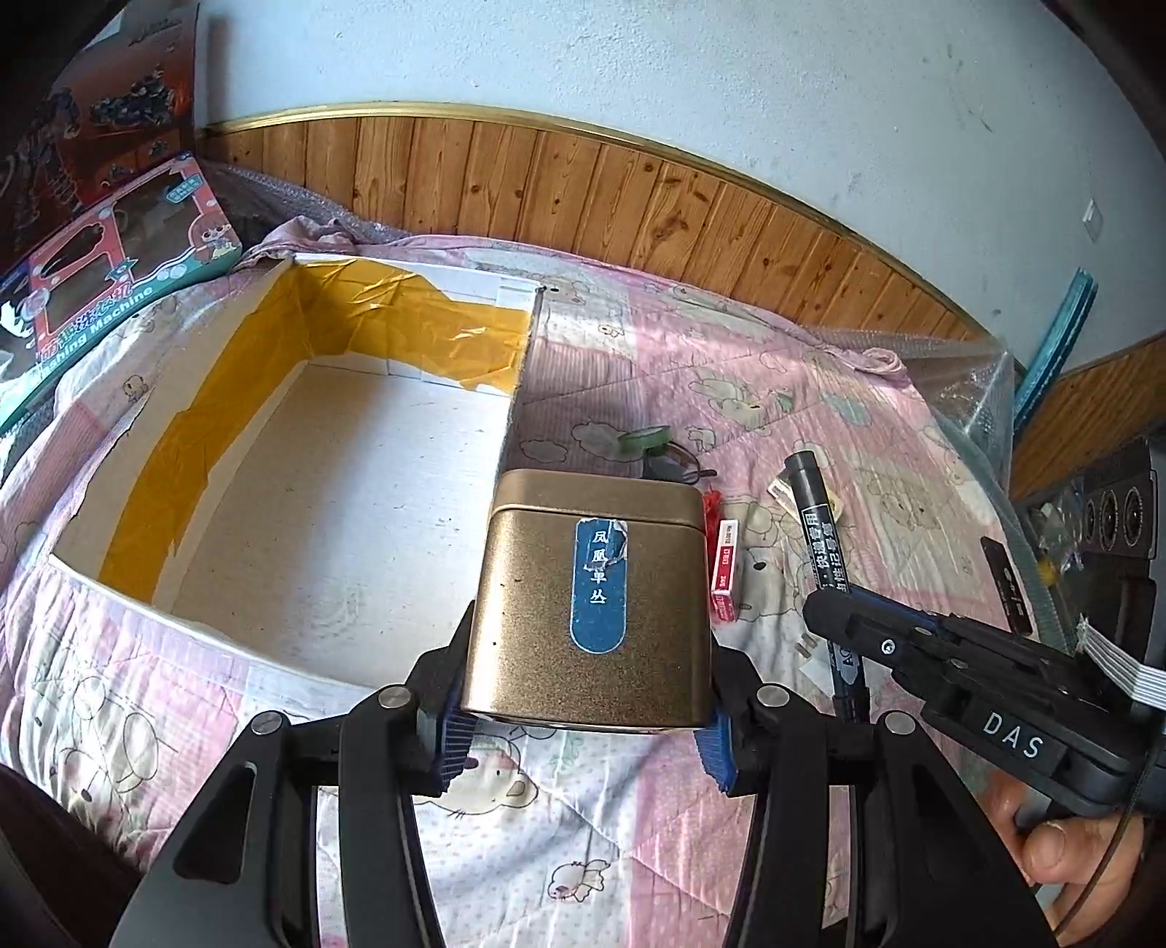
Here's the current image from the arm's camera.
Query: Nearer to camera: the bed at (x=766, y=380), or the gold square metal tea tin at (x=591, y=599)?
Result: gold square metal tea tin
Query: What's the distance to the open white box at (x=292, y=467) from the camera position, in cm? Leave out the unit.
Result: 29.8
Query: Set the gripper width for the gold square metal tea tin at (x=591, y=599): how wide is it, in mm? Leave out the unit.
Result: 44
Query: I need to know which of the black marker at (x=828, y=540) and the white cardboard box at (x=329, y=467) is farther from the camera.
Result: white cardboard box
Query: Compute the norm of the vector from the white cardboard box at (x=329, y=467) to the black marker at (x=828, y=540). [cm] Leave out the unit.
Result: 33.2
